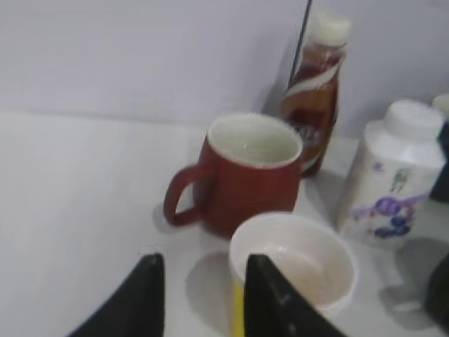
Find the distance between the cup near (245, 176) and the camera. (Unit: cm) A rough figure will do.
Roughly 31 cm.
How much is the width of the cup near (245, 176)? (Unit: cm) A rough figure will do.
Roughly 8 cm.
